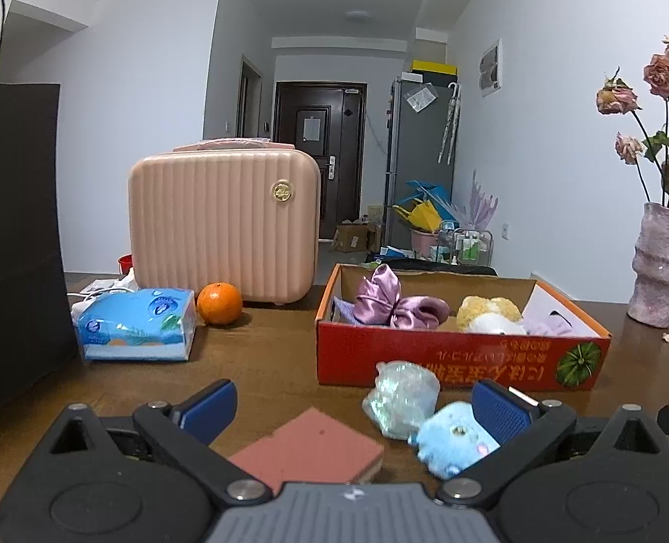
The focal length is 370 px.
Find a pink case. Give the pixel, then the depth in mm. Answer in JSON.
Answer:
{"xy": [224, 225], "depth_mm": 527}

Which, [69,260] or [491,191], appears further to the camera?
[69,260]

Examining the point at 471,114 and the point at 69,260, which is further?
the point at 69,260

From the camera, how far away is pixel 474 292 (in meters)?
0.553

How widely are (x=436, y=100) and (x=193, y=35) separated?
2.064 metres

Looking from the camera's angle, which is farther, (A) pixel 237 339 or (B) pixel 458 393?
(A) pixel 237 339

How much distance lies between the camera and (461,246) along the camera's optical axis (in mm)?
2022

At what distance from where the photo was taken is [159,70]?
2377 mm

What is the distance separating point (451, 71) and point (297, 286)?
3.108m

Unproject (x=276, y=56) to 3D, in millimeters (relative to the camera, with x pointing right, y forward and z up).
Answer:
(-806, 4285, 2860)

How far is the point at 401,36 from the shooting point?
376.5 centimetres

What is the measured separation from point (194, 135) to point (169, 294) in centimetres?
251.2

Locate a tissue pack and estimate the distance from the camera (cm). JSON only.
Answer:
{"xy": [136, 324], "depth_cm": 37.2}

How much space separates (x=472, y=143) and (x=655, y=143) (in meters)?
2.230

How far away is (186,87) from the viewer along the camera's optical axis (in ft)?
7.963

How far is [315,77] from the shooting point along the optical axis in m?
4.389

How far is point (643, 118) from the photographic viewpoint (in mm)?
740

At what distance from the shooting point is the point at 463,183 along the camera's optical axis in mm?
2702

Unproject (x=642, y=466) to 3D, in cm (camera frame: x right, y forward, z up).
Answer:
(6.3, 4.7, -3.9)
